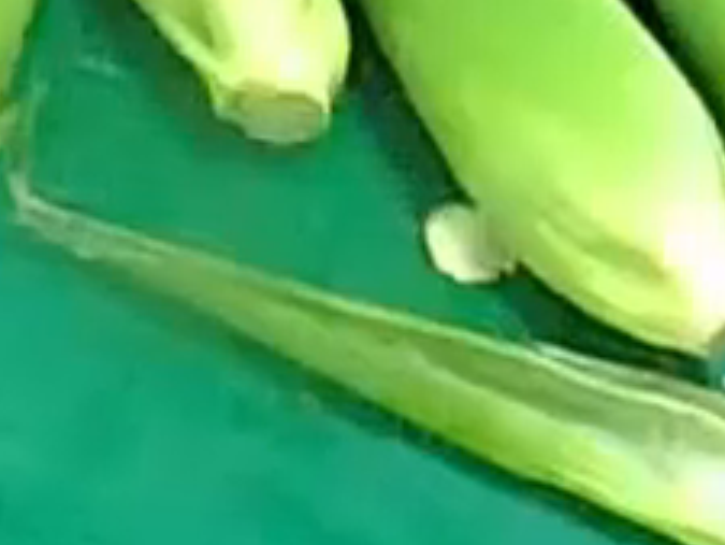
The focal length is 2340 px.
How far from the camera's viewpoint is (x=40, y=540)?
0.610 meters

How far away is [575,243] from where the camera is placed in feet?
2.123

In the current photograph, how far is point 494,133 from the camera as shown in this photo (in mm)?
658

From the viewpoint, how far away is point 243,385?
25.47 inches

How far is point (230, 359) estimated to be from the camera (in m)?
0.650

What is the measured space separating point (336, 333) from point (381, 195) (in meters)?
0.071

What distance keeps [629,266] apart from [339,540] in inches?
4.25

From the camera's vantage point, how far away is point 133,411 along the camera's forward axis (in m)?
0.638

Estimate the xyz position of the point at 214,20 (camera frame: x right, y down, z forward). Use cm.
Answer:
(-4.3, -7.3, 67.5)

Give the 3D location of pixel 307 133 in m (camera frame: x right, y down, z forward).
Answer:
(-0.016, -0.040, 0.677)

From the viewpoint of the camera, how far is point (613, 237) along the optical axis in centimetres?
64.2

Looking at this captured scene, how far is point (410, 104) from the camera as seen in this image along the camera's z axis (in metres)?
0.692

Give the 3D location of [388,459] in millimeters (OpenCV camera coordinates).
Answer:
(7, 50, 637)

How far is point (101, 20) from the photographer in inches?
28.17
